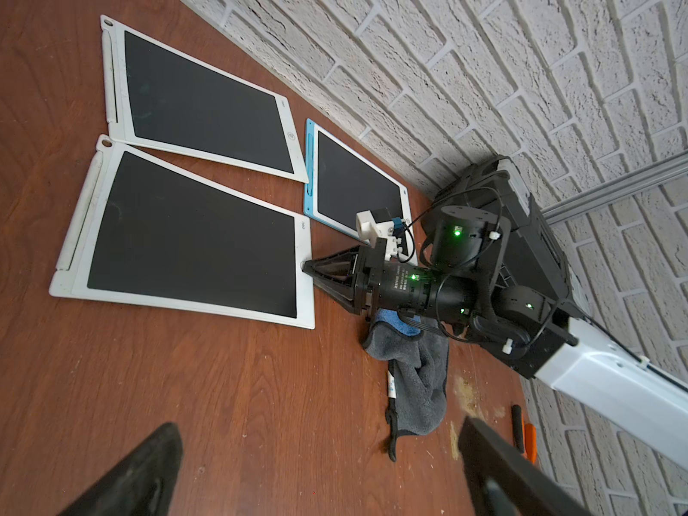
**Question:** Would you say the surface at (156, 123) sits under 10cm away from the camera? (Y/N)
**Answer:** N

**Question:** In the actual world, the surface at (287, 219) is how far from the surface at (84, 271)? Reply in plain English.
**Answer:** Somewhere around 22.9cm.

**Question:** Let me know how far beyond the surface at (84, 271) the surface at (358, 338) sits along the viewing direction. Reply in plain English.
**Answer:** 19.4cm.

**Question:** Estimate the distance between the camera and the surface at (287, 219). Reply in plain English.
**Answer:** Approximately 40.1cm.

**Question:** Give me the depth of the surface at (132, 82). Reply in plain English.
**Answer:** Roughly 31.1cm.

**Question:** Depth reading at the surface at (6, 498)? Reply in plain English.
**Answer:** That's 16.6cm.

